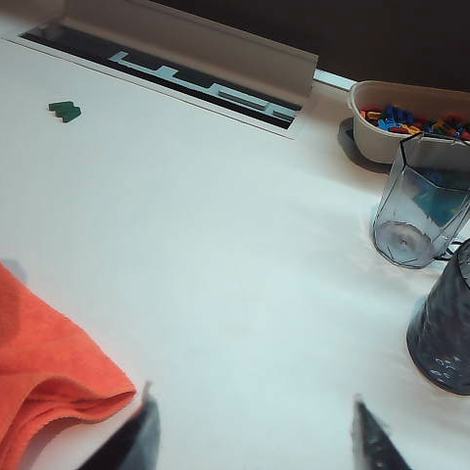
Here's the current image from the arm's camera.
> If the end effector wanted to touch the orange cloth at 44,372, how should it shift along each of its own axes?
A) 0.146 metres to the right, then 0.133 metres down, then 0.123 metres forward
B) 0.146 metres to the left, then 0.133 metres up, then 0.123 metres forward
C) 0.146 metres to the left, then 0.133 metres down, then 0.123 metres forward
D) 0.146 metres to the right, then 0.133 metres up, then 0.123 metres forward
C
